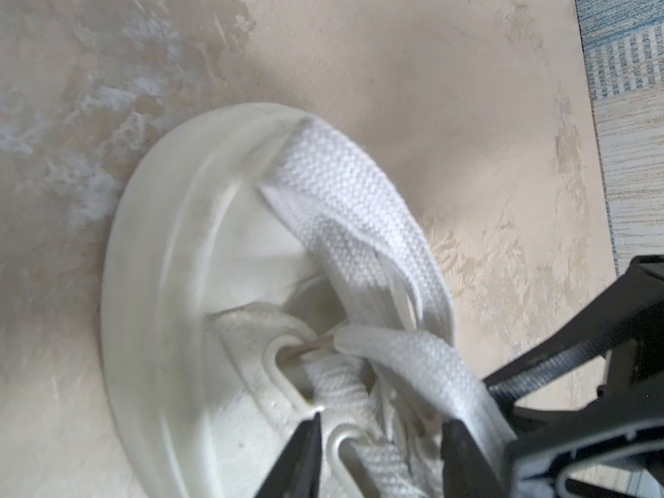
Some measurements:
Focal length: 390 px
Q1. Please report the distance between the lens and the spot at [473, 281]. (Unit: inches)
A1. Somewhere near 10.5 in.

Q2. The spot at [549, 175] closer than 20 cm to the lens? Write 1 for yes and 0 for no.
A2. 0

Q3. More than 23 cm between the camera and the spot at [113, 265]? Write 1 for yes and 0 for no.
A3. 0

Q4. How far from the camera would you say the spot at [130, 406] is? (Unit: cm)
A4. Depth: 12.2 cm.

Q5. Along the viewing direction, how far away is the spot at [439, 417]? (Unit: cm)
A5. About 10.4 cm from the camera.

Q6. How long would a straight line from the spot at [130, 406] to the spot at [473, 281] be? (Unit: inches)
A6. 8.4 in or so.

